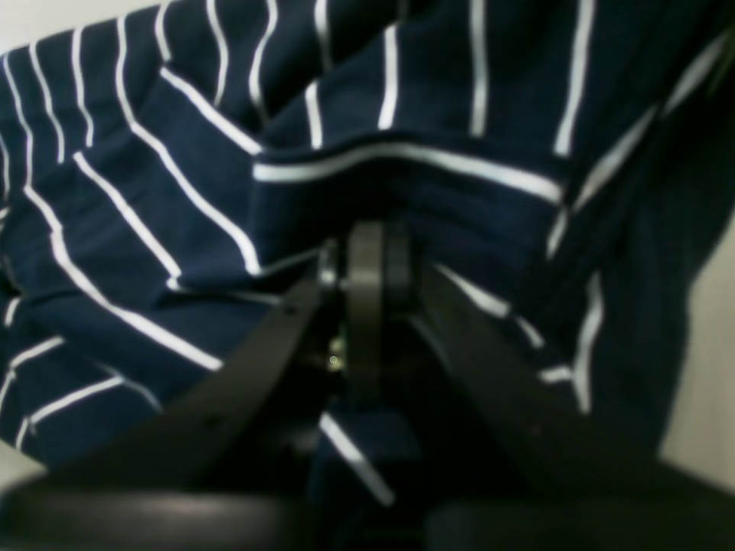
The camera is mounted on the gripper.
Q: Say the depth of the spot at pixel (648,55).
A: It's about 10.1cm away.
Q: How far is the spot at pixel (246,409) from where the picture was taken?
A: Roughly 6.1cm from the viewpoint.
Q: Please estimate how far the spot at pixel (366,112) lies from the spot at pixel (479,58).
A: Around 3.4cm, point to point.
